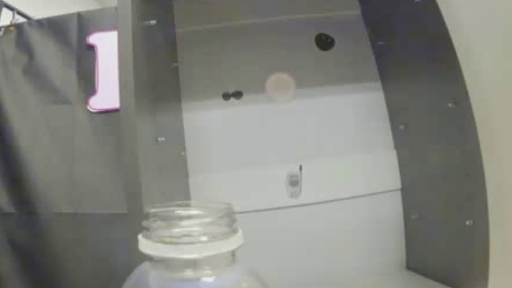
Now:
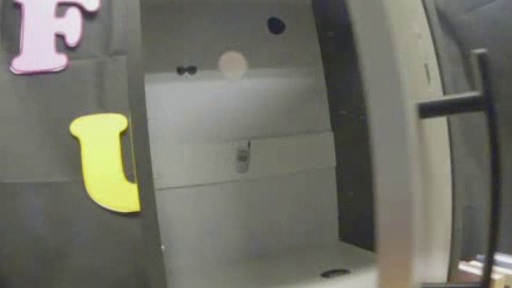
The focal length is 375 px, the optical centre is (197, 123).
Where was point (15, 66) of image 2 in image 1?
[92, 104]
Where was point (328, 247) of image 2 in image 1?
[391, 276]
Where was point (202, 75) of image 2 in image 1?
[248, 99]
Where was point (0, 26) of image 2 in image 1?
[76, 67]
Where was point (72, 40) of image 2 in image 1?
hidden
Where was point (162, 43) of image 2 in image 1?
[204, 71]
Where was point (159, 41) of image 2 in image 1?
[200, 69]
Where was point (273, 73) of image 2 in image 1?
[324, 91]
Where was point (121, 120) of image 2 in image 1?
hidden
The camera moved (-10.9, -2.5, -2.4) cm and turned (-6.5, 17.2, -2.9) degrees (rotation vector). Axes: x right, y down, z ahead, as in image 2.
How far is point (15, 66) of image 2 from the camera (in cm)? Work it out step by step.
Same point in image 1: (92, 104)
Lens distortion: too large to triangulate
Depth by eye ≈ 99.7 cm
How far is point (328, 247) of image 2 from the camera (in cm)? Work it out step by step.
Same point in image 1: (391, 276)
Lens distortion: too large to triangulate
Depth by eye ≈ 62.7 cm
